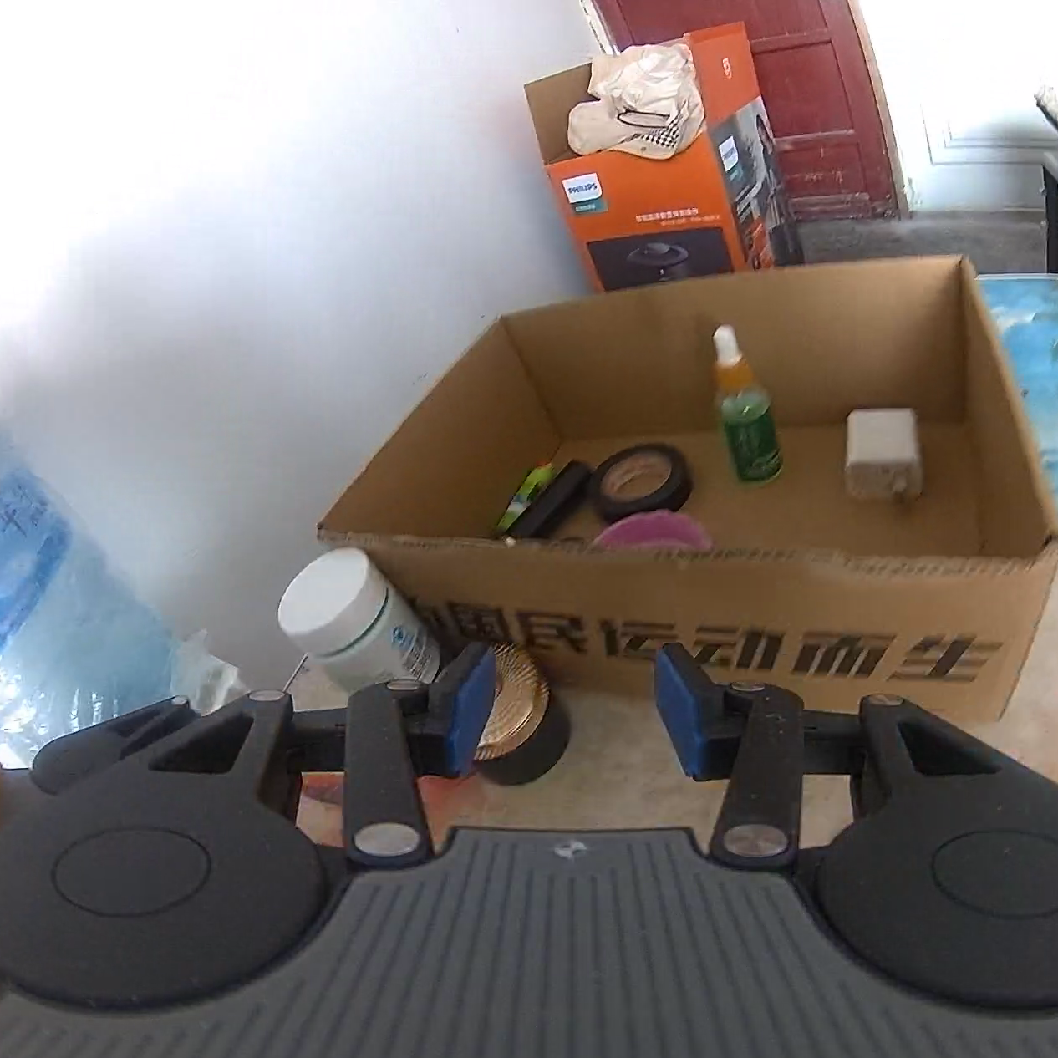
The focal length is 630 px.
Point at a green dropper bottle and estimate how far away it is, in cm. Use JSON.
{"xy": [740, 401], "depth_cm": 33.5}
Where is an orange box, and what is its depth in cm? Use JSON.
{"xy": [709, 209], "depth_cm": 120.3}
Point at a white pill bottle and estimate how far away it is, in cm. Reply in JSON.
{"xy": [342, 612], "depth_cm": 24.7}
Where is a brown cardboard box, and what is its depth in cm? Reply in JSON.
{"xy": [820, 593], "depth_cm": 18.3}
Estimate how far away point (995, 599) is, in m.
0.155
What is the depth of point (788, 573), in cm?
18.2
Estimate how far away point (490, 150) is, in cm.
129.2
